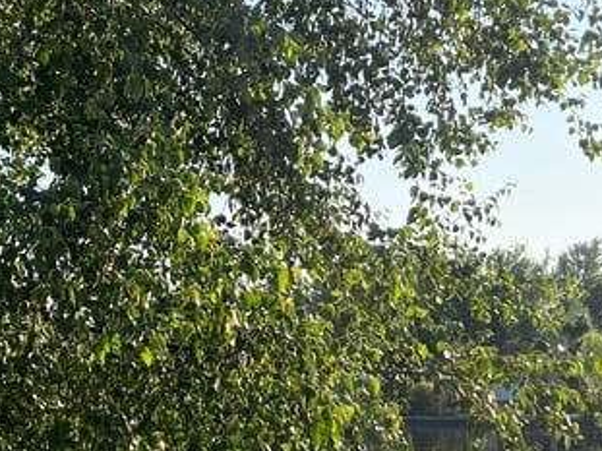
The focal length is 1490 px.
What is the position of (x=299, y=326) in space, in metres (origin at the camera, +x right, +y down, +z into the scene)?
(-0.01, 0.48, 7.13)

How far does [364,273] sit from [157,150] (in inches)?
83.5

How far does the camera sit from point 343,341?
773 cm

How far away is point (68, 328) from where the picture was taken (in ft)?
21.2

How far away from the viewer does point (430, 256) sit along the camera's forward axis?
27.9ft

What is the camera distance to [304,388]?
6878 millimetres

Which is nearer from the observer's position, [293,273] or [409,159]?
[293,273]

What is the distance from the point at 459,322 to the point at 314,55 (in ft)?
6.62

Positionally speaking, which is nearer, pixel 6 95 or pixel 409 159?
pixel 6 95

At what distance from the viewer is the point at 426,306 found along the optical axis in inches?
337

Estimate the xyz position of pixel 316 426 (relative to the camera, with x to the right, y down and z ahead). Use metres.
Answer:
(0.07, 0.91, 6.71)

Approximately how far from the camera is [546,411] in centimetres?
819

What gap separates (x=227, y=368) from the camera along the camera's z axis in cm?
692

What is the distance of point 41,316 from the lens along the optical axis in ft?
22.4

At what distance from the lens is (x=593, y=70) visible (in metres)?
8.89

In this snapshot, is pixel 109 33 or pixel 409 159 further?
pixel 409 159

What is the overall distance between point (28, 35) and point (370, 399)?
2451 mm

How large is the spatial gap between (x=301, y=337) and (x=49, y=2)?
2.13 metres

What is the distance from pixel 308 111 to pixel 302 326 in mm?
1042

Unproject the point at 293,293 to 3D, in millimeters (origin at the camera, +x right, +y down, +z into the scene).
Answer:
(-39, 335, 7379)

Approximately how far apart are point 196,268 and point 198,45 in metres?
1.22
